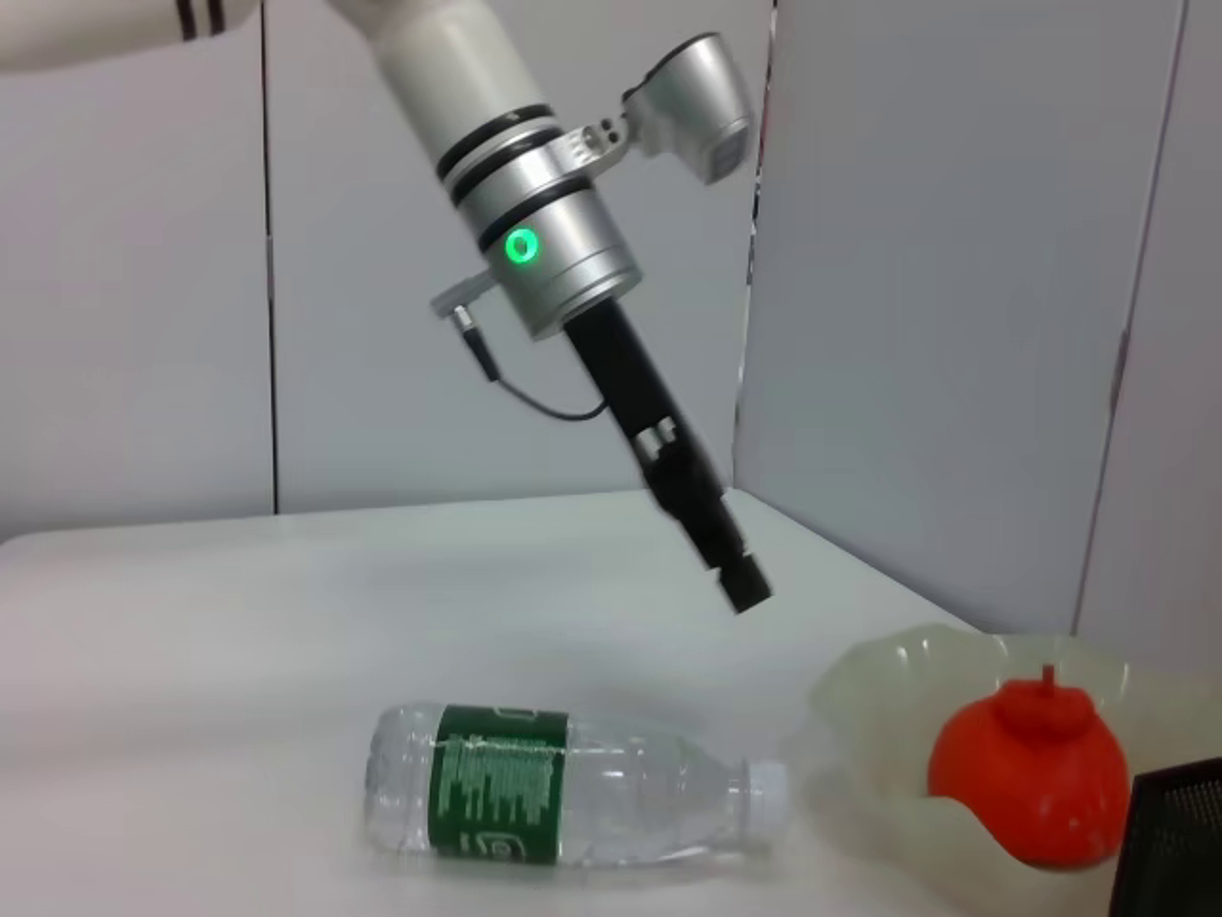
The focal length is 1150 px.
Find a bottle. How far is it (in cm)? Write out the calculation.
Position in the image: (464, 782)
Opposite edges: (368, 773), (786, 806)
Size in the image = √((786 − 368)² + (806 − 773)²) = 419 px
Real size ≈ 18.9 cm
Distance from the camera = focal length × real size / size in the image = 1150 × 18.9 / 419 = 51.9 cm
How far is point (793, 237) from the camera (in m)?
0.966
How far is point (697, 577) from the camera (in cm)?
83.6
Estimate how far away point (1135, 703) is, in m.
0.592
